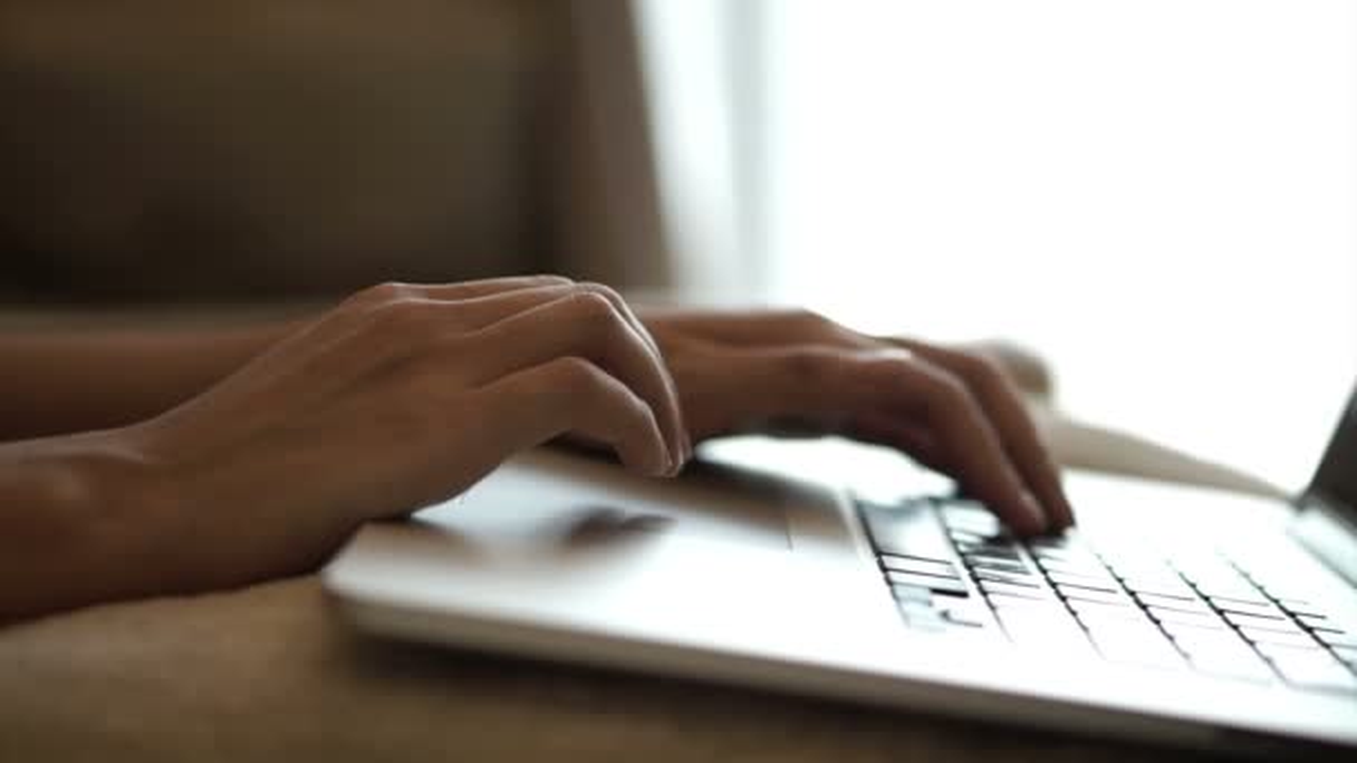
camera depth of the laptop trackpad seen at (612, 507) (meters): 0.471
